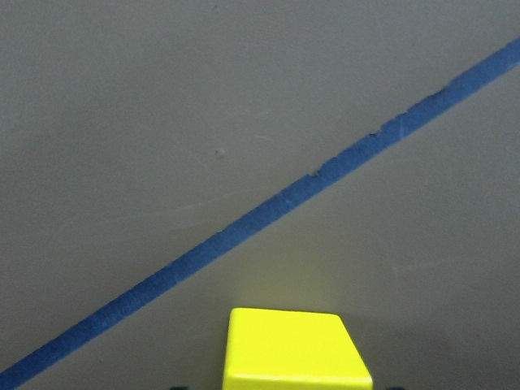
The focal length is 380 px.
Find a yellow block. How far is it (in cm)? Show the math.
Position in the image: (280, 349)
Opposite edges: (227, 348), (355, 348)
Apparent size = 355 - 227 = 128 px
Actual size ~ 4.8 cm
Distance from the camera = focal length * actual size / apparent size = 380 * 4.8 / 128 = 14.2 cm
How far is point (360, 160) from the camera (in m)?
0.16
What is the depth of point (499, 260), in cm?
17.3
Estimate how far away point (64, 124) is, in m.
0.16
